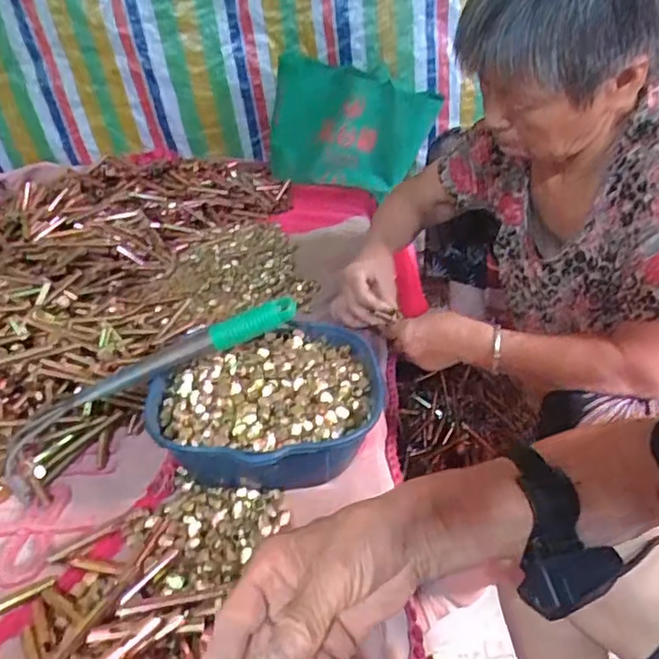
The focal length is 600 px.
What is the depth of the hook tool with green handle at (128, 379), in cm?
59.6
